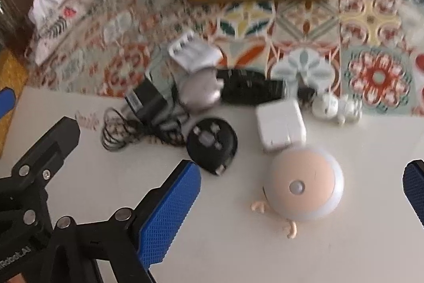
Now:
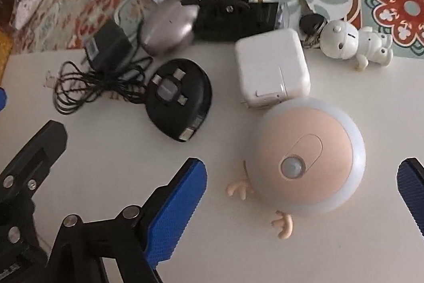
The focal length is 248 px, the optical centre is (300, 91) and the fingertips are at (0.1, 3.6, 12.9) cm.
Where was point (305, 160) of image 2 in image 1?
[305, 182]
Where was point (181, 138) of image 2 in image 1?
[216, 172]
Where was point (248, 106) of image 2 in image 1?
[264, 151]
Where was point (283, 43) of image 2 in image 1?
[287, 108]
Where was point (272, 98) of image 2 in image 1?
[282, 145]
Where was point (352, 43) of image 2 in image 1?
[333, 108]
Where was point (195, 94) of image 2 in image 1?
[227, 142]
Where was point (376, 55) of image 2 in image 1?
[350, 116]
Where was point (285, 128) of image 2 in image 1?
[291, 163]
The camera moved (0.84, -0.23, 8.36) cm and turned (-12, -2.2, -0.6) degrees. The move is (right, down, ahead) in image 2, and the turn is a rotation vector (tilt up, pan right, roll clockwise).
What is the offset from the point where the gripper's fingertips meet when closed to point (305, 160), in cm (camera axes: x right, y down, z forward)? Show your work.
In image 1: (305, 182)
Lens distortion: too large to triangulate
Depth by eye ≈ 12.8 cm
Right of the camera = (x - centre x) × depth / focal length = (305 - 300) × 12.8 / 248 = 0.3 cm
Down from the camera = (y - centre y) × depth / focal length = (160 - 91) × 12.8 / 248 = 3.6 cm
From the fingertips = (right, down, depth) - fingertips = (0.3, 3.6, 12.8) - (0.1, 3.6, 12.9) = (0.2, 0.0, -0.1) cm
Between the fingers? yes
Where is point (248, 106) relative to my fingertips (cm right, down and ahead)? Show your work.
In image 1: (264, 151)
Lens distortion: small
Corrected for the turn = (264, 151) rotated by (12, 2.2, 0.6) degrees = (274, 97)
Disparity in x = 274 - 248 = 26 px
Pixels from centre = 274 - 300 = -26 px
Depth = (focal length × move right - pixels from centre × move ahead) / disparity = (248 × 0.84 - (-26) × 8.36) / 26 = (208.32 - (-217.36)) / 26 = 425.68 / 26 = 16.4 cm
Right of the camera = (x - centre x) × depth / focal length = (248 - 300) × 16.4 / 248 = -3.4 cm
Down from the camera = (y - centre y) × depth / focal length = (106 - 91) × 16.4 / 248 = 1.0 cm
From the fingertips = (right, down, depth) - fingertips = (-3.4, 1.0, 16.4) - (0.1, 3.6, 12.9) = (-3.5, -2.6, 3.5) cm
Between the fingers? no
